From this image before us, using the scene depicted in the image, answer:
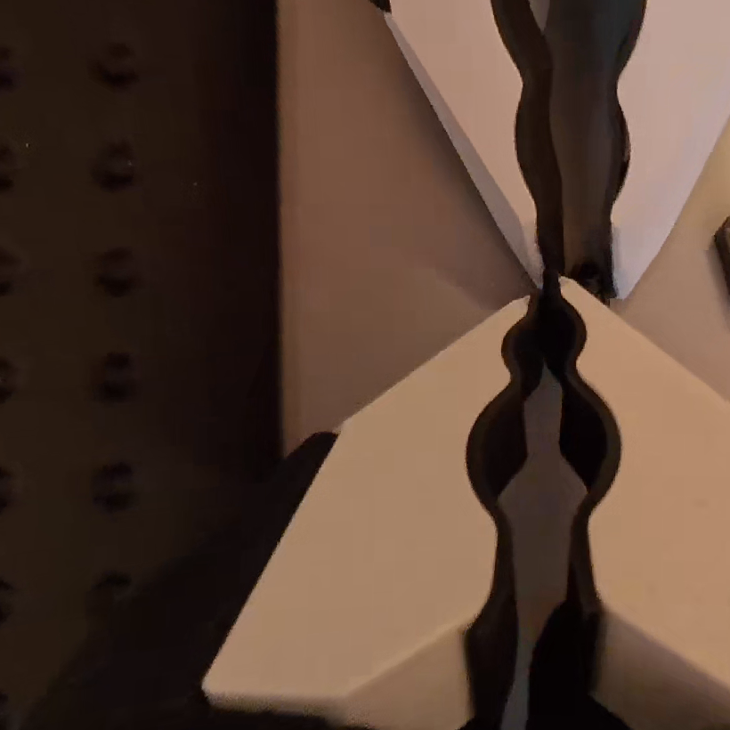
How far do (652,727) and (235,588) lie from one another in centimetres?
4.5

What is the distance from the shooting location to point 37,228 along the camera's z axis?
166 mm

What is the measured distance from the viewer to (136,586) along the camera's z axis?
0.156 metres

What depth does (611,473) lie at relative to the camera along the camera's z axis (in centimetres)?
8.7

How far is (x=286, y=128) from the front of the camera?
0.176m

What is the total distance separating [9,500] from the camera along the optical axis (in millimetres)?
164

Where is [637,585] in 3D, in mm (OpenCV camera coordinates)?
(28, 23, 69)

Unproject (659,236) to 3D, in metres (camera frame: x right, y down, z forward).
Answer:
(0.059, -0.026, 0.134)

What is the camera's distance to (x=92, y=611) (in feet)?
0.518

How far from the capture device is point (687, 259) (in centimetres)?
15.0

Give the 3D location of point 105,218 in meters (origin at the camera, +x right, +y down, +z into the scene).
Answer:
(-0.049, -0.030, 0.164)

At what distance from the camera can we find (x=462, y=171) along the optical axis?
0.541ft

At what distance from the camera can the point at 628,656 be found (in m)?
0.066
